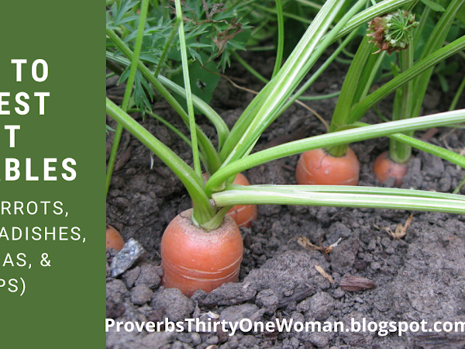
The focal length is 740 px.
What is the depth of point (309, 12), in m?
0.522
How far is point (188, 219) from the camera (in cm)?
37.0
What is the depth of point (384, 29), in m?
0.347
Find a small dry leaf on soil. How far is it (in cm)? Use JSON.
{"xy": [313, 247], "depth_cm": 39.5}
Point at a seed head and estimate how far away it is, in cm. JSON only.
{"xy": [392, 31], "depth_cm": 35.0}
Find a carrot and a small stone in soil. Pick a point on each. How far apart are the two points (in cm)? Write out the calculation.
Carrot: at (200, 254), depth ~ 35.9 cm
Small stone in soil: at (126, 257), depth ~ 36.5 cm
Gap across the image ~ 3.7 cm
Depth gap = 36.5 - 35.9 = 0.6 cm
Distance = sqrt(gap across the image**2 + depth gap**2) = sqrt(3.7**2 + 0.6**2) = 3.7 cm
